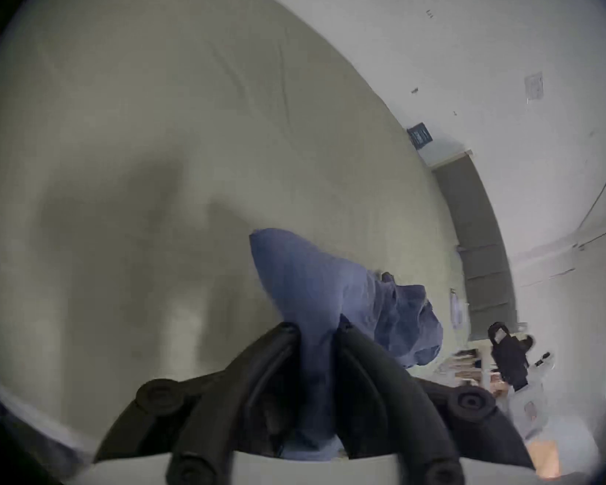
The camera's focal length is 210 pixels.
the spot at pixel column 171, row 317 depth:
138 mm
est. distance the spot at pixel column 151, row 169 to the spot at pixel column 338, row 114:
436 mm
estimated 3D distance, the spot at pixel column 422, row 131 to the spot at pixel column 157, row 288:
1422 mm
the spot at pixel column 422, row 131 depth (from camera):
1026 mm
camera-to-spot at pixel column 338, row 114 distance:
437 mm
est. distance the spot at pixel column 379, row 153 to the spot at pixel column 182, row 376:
644 mm
